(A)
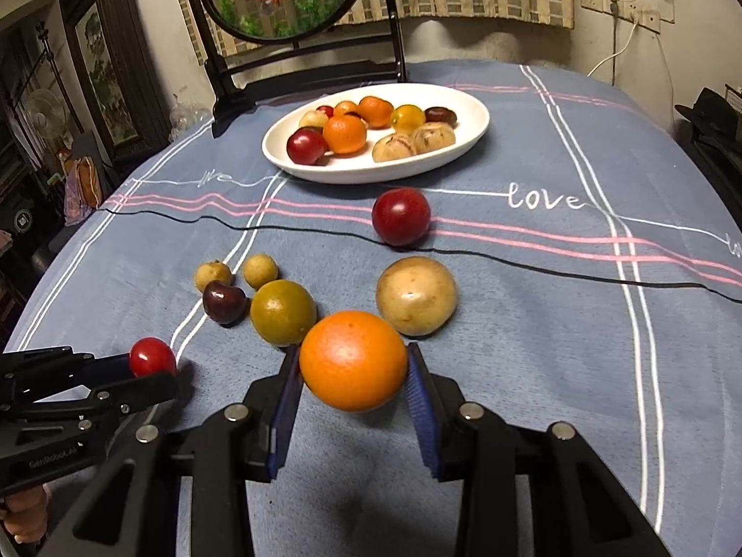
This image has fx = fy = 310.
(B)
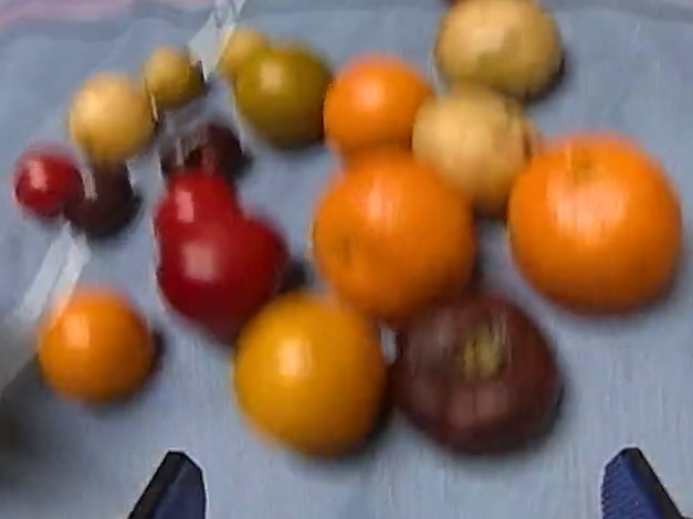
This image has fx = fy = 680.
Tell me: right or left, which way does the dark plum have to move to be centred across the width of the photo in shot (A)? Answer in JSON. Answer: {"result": "right"}
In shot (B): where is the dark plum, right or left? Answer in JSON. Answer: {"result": "right"}
